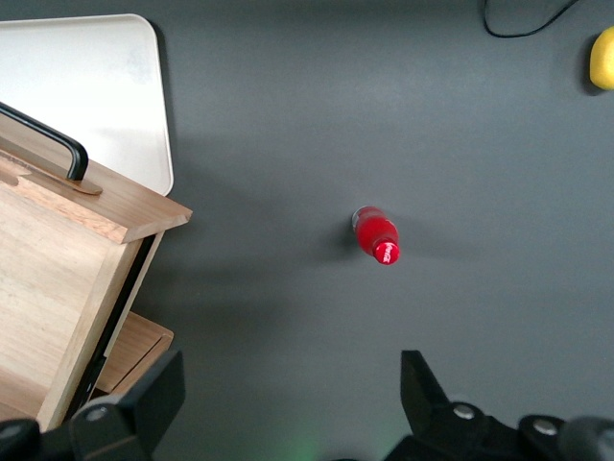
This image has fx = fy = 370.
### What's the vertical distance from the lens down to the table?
It's 58.2 cm up.

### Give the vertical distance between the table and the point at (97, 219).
Its height is 30.3 cm.

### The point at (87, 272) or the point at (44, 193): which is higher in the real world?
The point at (44, 193) is higher.

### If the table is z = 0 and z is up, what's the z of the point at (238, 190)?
Its height is 0.0 cm.

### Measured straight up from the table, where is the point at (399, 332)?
It's 0.0 cm up.

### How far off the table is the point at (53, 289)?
Its height is 21.6 cm.

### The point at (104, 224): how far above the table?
Its height is 30.3 cm.

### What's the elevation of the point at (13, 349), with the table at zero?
It's 21.5 cm up.

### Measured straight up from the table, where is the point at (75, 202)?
Its height is 30.2 cm.

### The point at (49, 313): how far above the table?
It's 21.6 cm up.

